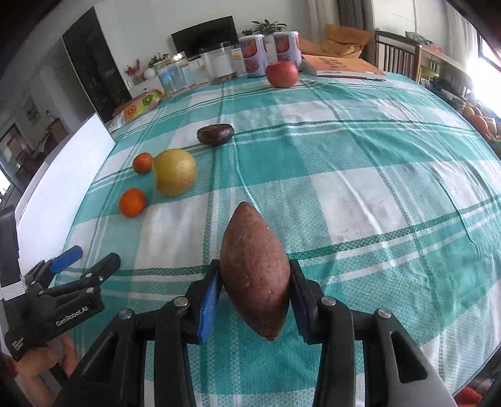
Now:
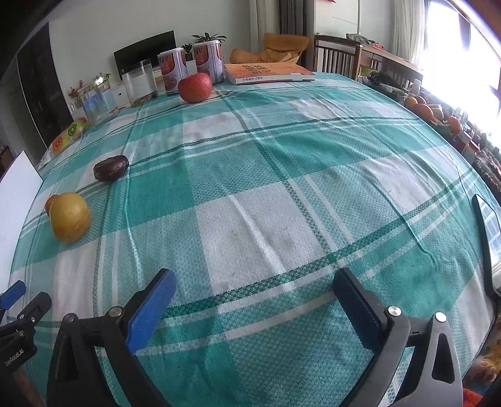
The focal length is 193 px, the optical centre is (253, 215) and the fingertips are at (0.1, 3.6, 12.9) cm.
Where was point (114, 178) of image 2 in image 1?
[219, 143]
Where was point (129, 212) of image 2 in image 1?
[243, 173]
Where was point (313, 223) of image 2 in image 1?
[399, 202]
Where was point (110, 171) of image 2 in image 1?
[219, 136]
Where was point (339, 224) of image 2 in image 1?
[416, 206]
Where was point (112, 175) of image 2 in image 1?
[220, 140]
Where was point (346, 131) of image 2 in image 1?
[418, 134]
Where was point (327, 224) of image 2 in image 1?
[408, 204]
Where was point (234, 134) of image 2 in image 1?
[330, 121]
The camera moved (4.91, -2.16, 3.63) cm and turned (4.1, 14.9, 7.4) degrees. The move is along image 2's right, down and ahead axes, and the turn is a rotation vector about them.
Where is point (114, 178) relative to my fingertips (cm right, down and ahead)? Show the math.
Match in image 1: (219, 143)
Lens distortion: too large to triangulate
Estimated depth ~ 17.1 cm
Right of the camera ~ -15.5 cm
Down from the camera ~ -4.1 cm
From the fingertips = (right, down, depth) - fingertips = (-15.5, -4.1, 17.1) - (0.1, 3.6, 12.9) = (-15.6, -7.7, 4.2) cm
Between the fingers? no
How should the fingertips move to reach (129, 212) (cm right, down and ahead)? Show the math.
Match in image 1: (243, 173)
Lens distortion: too large to triangulate
Estimated depth ~ 15.1 cm
Right of the camera ~ -11.4 cm
Down from the camera ~ -0.2 cm
From the fingertips = (right, down, depth) - fingertips = (-11.4, -0.2, 15.1) - (0.1, 3.6, 12.9) = (-11.5, -3.8, 2.2) cm
Between the fingers? no
